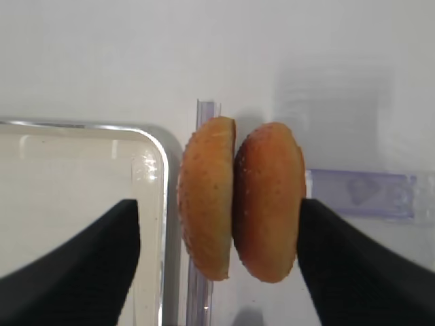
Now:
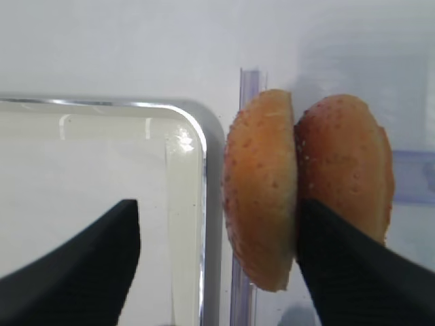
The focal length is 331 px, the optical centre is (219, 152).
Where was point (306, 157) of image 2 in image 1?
[244, 170]
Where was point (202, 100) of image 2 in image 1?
[165, 126]
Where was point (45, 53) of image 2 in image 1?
[24, 82]
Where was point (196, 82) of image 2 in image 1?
[160, 110]
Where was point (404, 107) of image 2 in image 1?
[329, 135]
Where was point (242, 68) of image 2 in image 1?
[199, 99]
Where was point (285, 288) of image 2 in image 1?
[227, 276]
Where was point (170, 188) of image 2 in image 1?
hidden
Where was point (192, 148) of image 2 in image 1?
[155, 168]
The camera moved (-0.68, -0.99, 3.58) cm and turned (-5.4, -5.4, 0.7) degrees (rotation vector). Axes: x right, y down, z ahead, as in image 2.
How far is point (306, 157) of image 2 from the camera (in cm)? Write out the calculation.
Match in image 1: (244, 170)
Lens distortion: small
Without the rotation = (244, 170) rotated by (5.4, 5.4, -0.7) degrees = (276, 138)
Parallax in x = 276 − 306 = -30 px
Pixels from centre = 276 − 219 = 57 px
Depth = (focal length × move right − pixels from centre × move ahead) ÷ parallax = (331 × (-0.68) − 57 × 3.58) ÷ (-30) = (-225.08 − 204.06) ÷ (-30) = -429.14 ÷ (-30) = 14.3 cm
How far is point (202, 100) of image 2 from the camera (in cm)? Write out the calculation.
Match in image 1: (165, 126)
Lens distortion: small
Without the rotation = (165, 126) rotated by (5.4, 5.4, -0.7) degrees = (196, 95)
Parallax in x = 196 − 202 = -6 px, too small to triangulate
Estimated depth ≈ 22.5 cm
